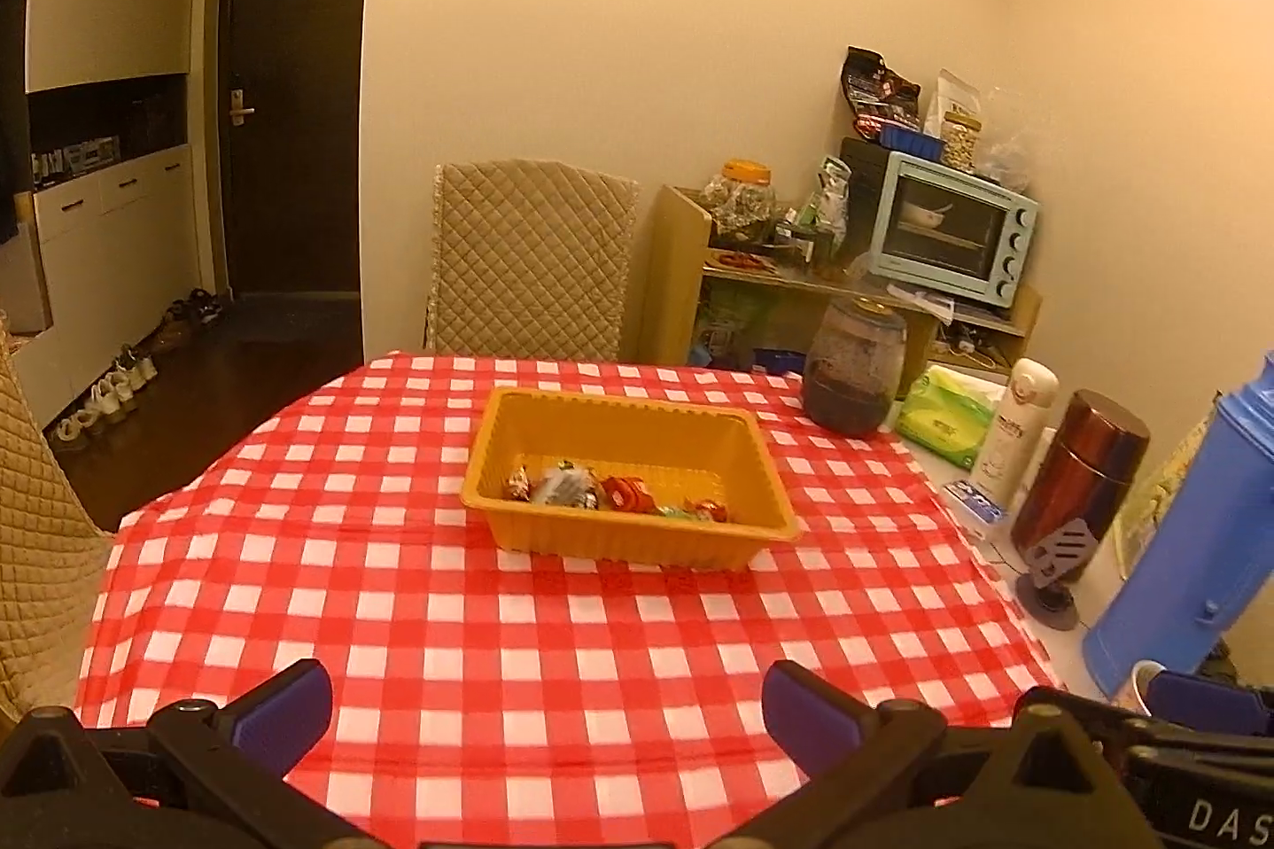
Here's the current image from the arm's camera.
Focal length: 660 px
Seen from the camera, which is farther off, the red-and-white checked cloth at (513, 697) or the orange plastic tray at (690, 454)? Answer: orange plastic tray
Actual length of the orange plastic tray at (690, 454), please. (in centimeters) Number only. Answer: 27.5
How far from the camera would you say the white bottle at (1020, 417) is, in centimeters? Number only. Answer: 62.2
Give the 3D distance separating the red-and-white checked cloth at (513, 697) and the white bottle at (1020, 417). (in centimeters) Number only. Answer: 64.6
